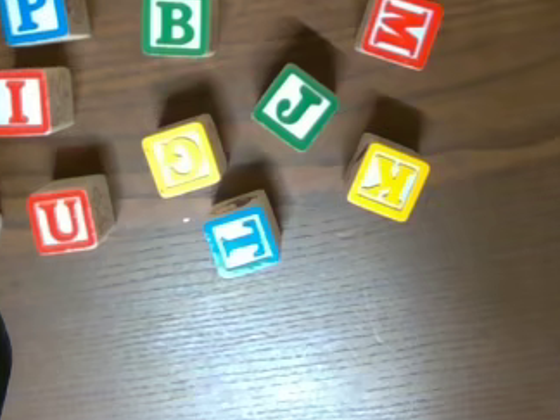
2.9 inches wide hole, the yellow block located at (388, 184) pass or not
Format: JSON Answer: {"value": true}
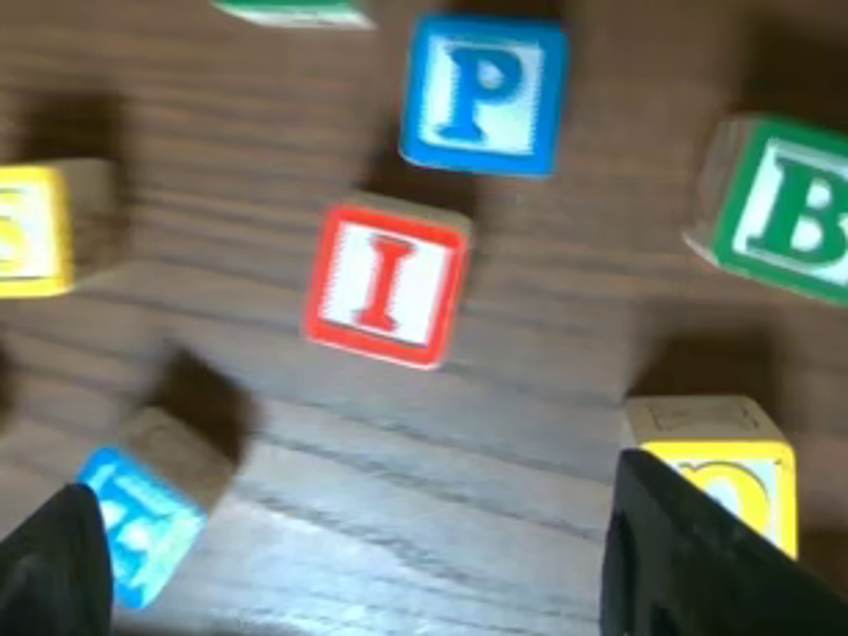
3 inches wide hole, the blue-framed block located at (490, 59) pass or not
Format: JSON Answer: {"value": true}
